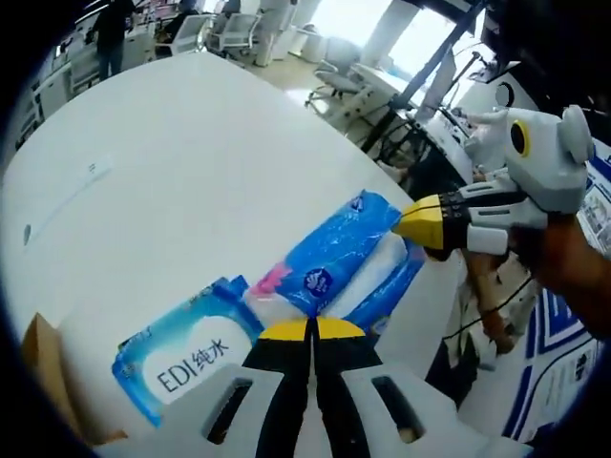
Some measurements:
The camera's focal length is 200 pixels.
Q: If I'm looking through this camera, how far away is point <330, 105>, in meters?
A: 2.138 meters
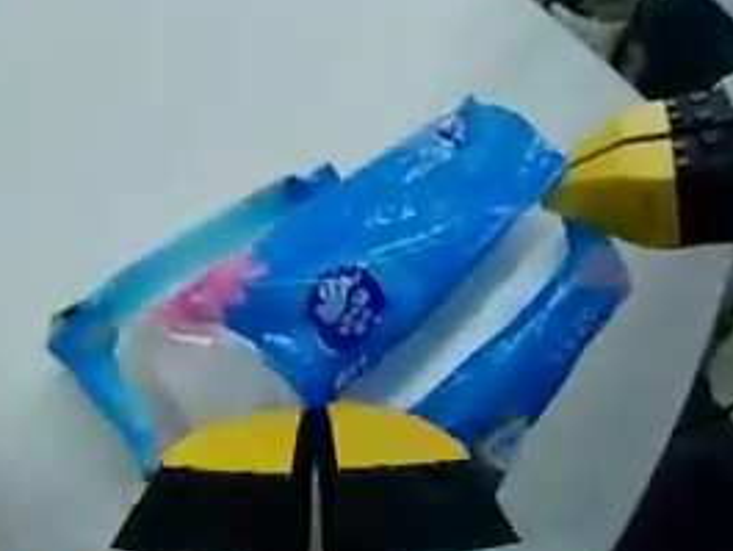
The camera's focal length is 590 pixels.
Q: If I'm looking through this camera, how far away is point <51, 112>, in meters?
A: 0.311 meters
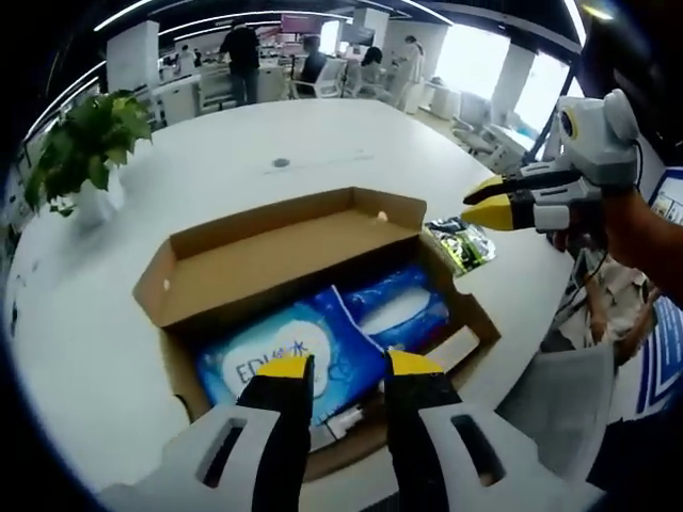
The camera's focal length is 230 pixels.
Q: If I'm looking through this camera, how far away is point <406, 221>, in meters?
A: 0.279 meters
